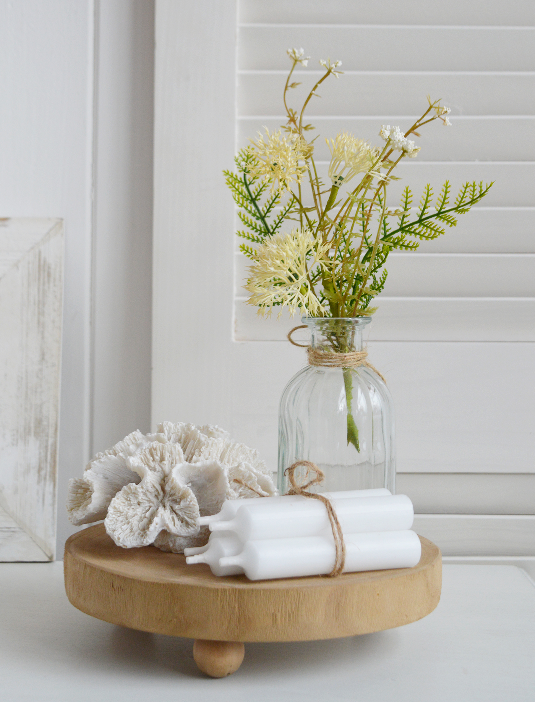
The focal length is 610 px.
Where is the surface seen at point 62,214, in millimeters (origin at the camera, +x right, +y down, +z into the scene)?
(-276, -184, 828)

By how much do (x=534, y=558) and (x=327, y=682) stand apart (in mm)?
460

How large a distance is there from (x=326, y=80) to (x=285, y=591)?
671mm

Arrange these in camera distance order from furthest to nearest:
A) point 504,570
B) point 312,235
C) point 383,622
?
point 504,570 → point 312,235 → point 383,622

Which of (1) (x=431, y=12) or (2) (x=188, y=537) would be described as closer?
(2) (x=188, y=537)

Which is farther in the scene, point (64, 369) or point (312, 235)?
point (64, 369)

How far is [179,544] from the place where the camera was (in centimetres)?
54

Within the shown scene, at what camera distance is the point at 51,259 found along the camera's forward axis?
0.79 m

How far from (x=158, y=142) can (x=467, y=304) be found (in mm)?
464

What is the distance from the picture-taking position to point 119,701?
0.44 m

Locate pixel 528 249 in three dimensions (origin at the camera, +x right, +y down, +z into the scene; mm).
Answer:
(354, -138, 833)

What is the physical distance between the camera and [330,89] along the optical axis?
2.70 ft

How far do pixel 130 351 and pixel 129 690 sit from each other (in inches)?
18.6

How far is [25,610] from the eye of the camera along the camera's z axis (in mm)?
615

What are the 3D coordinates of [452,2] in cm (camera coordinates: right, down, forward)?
(25, -47, 83)

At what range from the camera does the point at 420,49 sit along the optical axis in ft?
2.70

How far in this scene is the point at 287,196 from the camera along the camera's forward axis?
82cm

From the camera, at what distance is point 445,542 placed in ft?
2.72

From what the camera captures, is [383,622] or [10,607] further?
[10,607]

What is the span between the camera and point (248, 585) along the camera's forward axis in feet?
1.45

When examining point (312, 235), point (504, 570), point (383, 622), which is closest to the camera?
point (383, 622)

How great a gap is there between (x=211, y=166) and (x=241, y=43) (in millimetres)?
168

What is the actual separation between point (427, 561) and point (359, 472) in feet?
0.42
